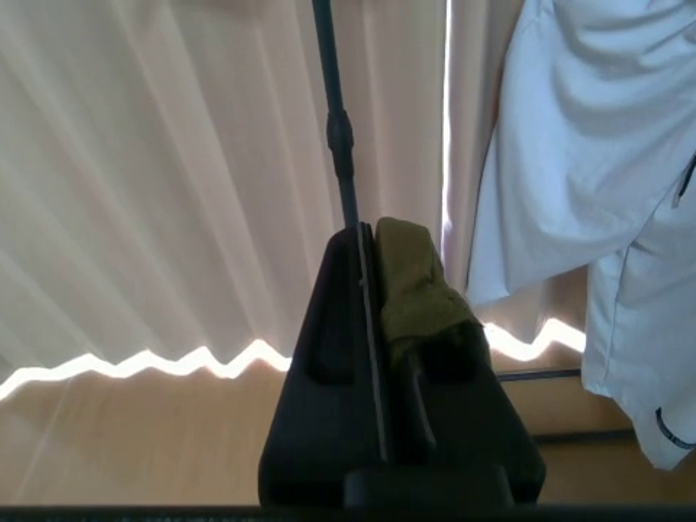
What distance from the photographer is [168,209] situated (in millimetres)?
952

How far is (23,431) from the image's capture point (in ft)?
4.185

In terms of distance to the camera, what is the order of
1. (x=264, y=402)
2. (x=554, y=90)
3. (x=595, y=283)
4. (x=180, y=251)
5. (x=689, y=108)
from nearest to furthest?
(x=689, y=108) < (x=554, y=90) < (x=595, y=283) < (x=180, y=251) < (x=264, y=402)

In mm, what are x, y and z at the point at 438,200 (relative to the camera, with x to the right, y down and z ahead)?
(167, -112, 888)

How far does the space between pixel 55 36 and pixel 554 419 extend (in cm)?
122.1

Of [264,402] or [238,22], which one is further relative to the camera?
[264,402]

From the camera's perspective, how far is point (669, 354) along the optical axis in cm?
74.6

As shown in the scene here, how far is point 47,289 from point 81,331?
0.591ft

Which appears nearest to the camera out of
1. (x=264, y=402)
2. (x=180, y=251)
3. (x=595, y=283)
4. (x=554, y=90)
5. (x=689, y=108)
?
(x=689, y=108)

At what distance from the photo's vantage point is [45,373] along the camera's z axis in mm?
1364

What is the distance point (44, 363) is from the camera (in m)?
1.331

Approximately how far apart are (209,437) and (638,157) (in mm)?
1109

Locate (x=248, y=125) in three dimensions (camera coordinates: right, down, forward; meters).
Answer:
(-0.167, -0.226, 0.787)

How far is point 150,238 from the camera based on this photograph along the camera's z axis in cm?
97.3

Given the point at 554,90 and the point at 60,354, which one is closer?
the point at 554,90

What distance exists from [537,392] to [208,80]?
99.6 cm

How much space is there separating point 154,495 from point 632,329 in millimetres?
1095

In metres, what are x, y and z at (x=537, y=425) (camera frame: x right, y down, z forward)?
(0.439, 0.384, 1.109)

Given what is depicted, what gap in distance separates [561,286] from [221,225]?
0.776m

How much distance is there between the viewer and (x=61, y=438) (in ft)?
4.102

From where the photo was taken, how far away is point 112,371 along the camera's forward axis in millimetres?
1360

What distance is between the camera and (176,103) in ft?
2.496
